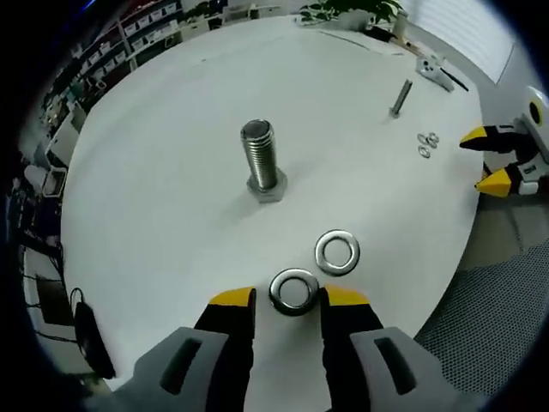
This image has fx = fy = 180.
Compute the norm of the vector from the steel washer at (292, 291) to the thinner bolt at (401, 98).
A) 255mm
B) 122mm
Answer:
A
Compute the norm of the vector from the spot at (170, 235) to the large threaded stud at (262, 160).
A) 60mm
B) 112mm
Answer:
B
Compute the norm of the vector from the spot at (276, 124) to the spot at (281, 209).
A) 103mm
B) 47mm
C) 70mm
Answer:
A
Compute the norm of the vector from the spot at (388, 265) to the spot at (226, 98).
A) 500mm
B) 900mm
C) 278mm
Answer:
C
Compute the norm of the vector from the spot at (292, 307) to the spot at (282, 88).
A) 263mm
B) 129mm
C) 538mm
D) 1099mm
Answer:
A
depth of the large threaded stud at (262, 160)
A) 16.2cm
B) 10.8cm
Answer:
B
